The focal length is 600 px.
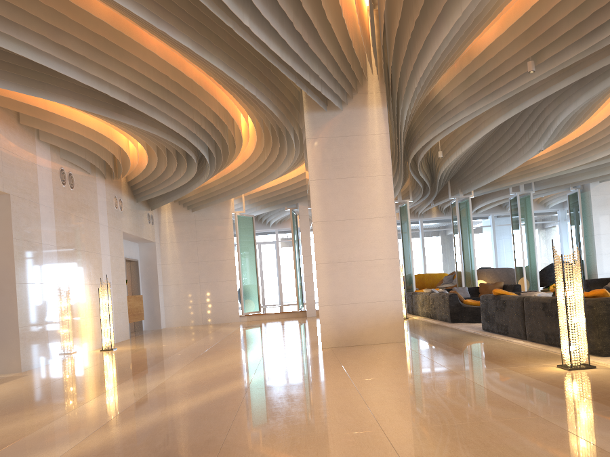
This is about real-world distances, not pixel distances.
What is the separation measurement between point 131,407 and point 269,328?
9392 millimetres

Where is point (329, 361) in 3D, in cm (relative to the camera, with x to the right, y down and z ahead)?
(29, 162, 723)

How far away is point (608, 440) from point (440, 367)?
9.89 feet

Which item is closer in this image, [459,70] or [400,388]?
[400,388]

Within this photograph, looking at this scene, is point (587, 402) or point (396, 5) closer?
point (587, 402)

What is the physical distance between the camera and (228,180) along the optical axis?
15950 millimetres

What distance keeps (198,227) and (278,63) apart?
12.1 meters

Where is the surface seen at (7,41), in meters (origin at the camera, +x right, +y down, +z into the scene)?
(-2.95, -1.85, 6.20)

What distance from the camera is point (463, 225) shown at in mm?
19664

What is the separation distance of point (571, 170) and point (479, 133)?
245 inches

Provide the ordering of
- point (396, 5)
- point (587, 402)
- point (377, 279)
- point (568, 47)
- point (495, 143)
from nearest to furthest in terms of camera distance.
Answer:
point (587, 402), point (396, 5), point (568, 47), point (377, 279), point (495, 143)

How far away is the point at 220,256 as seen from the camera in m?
18.7

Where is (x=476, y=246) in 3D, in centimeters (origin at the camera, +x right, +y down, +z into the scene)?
(758, 78, 2637)

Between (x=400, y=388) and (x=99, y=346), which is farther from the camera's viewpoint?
(x=99, y=346)

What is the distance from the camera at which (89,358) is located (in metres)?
10.1

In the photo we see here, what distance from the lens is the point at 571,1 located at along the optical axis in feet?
22.2

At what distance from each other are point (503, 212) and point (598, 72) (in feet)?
58.8

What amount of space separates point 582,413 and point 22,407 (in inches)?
189

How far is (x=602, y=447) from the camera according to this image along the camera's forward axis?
2.93m

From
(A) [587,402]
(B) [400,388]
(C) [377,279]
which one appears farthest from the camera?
(C) [377,279]

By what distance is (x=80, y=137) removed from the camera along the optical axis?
435 inches

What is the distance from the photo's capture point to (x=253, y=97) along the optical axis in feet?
27.8

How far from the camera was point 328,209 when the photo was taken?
8966 millimetres
